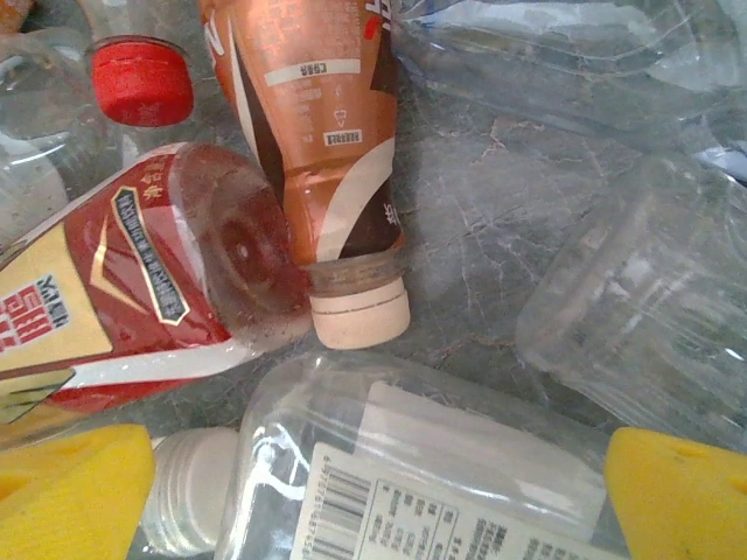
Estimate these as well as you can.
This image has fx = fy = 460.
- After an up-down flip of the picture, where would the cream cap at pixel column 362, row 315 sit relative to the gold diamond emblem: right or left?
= right
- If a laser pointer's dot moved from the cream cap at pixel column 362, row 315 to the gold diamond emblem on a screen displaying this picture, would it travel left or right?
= left
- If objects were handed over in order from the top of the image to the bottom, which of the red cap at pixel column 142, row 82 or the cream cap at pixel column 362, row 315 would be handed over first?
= the red cap
